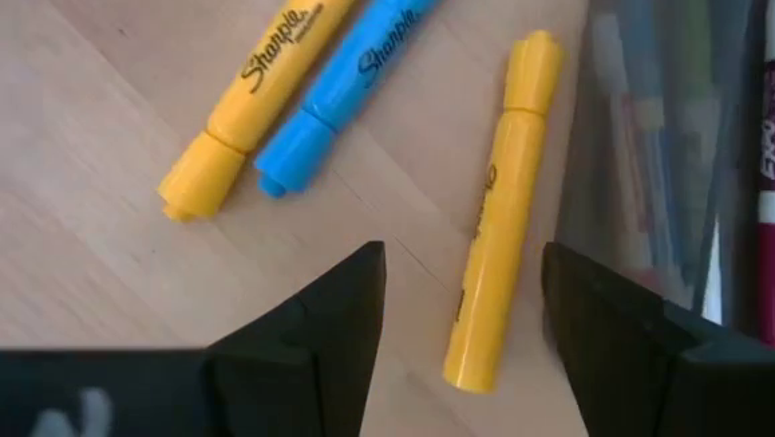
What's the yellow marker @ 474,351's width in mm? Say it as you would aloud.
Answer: Fifteen millimetres
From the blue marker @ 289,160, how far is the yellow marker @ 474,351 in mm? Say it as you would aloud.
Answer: Eighty-three millimetres
